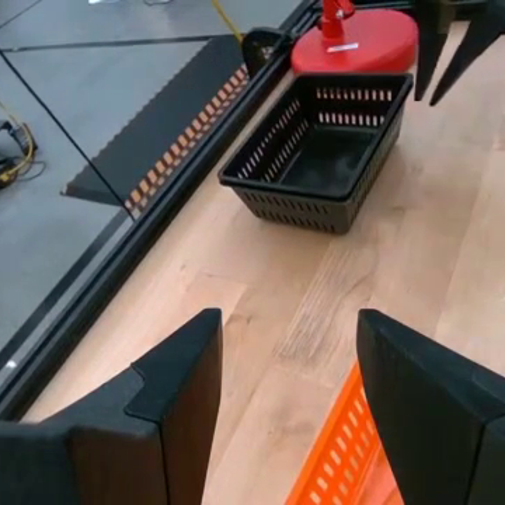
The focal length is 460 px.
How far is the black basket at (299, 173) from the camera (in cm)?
42.1
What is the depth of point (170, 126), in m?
2.137
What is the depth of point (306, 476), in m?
0.210
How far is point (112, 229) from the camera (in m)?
1.823
